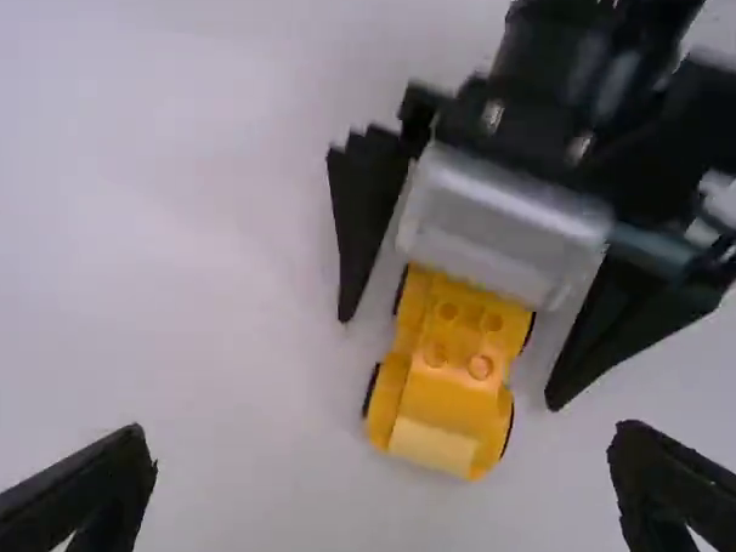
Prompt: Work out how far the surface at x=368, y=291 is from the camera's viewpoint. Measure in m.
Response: 0.24

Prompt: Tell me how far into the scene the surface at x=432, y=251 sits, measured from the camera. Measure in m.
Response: 0.16

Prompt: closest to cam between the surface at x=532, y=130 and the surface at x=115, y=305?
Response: surface at x=532, y=130

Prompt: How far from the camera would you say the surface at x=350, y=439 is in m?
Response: 0.22

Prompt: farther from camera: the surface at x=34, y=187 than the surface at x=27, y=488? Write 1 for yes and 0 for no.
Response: 1

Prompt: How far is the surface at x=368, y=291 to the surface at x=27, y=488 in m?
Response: 0.18

